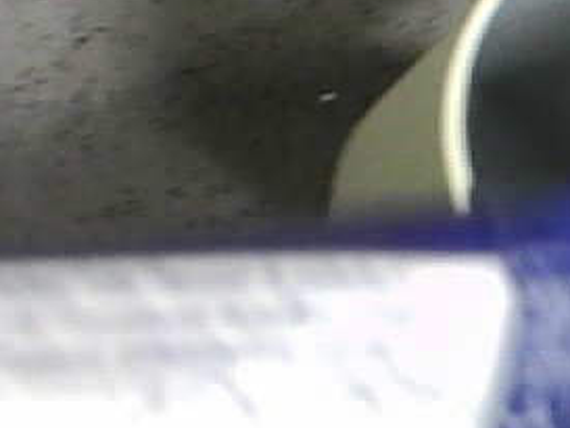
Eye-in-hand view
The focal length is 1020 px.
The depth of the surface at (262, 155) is 285 mm.
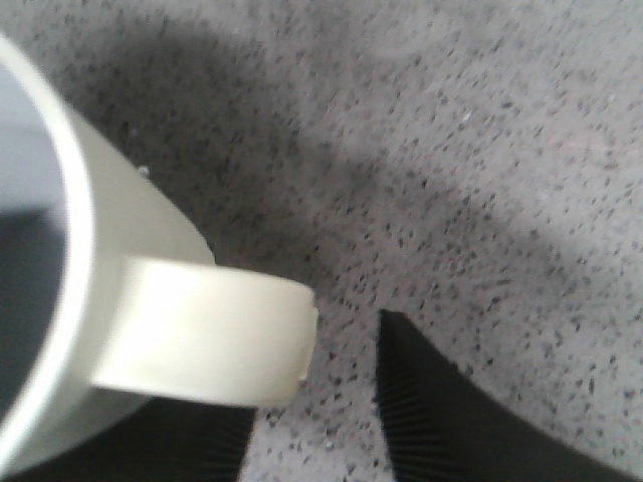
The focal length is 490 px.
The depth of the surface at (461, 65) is 178 mm.
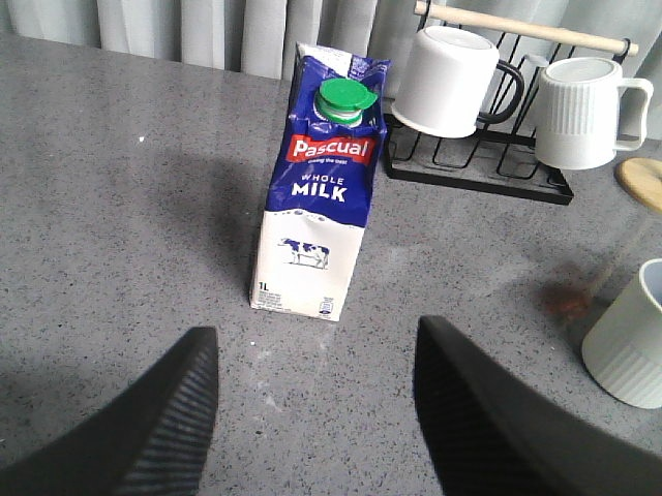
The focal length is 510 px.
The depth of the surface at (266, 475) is 323 mm.
